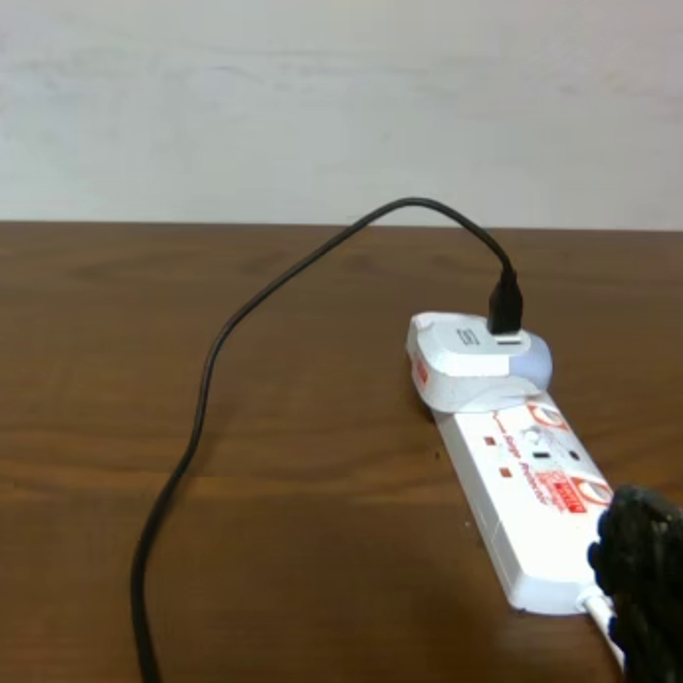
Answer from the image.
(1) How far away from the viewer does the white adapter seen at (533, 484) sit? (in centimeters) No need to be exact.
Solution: 30 centimeters.
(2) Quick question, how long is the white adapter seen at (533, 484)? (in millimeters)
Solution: around 153 millimeters
